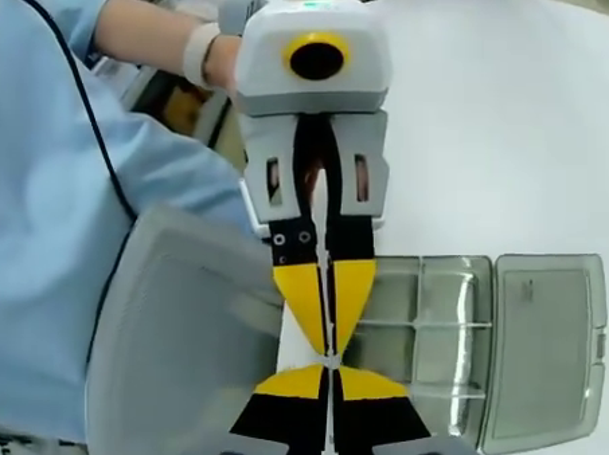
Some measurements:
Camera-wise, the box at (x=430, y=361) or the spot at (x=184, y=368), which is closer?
The box at (x=430, y=361)
